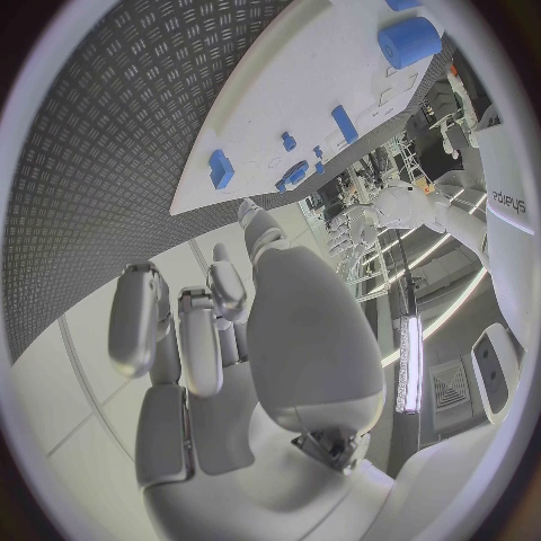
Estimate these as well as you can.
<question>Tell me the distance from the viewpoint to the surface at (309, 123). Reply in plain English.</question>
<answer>The surface at (309, 123) appears at a camera distance of 0.151 m.</answer>
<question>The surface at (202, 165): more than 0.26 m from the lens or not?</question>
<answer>No</answer>
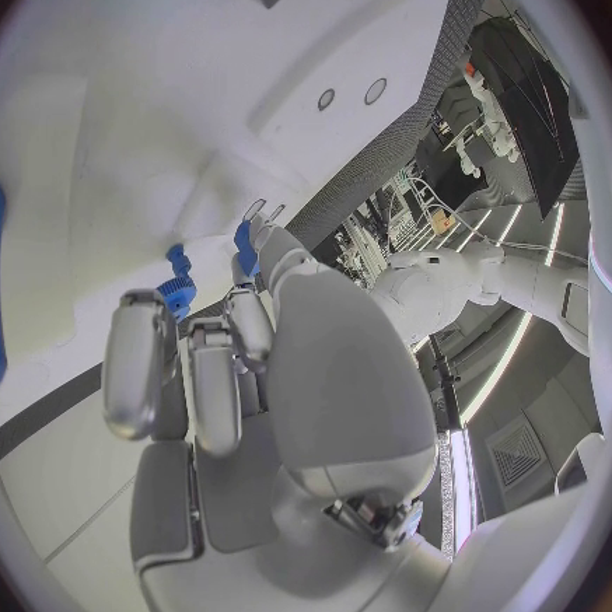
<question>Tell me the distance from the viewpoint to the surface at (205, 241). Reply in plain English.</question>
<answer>The surface at (205, 241) appears at a camera distance of 0.138 m.</answer>
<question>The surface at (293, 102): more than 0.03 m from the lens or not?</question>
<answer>Yes</answer>
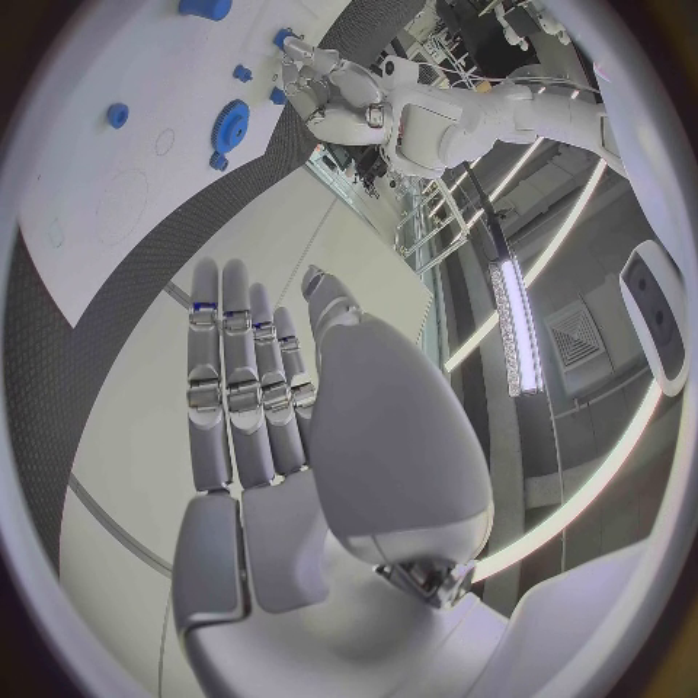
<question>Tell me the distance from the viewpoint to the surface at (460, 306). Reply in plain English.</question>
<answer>The surface at (460, 306) appears at a camera distance of 2.504 m.</answer>
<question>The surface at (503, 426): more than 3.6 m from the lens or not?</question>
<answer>No</answer>
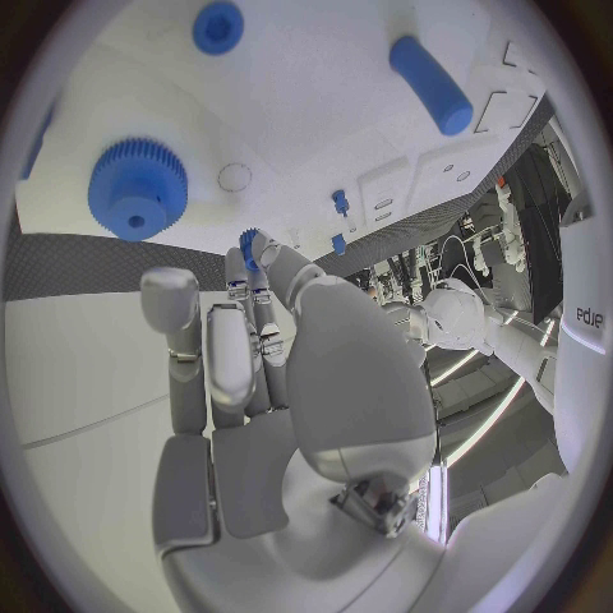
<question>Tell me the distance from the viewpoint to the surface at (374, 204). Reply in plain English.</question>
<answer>The surface at (374, 204) appears at a camera distance of 0.186 m.</answer>
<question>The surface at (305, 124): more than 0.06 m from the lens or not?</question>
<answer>Yes</answer>
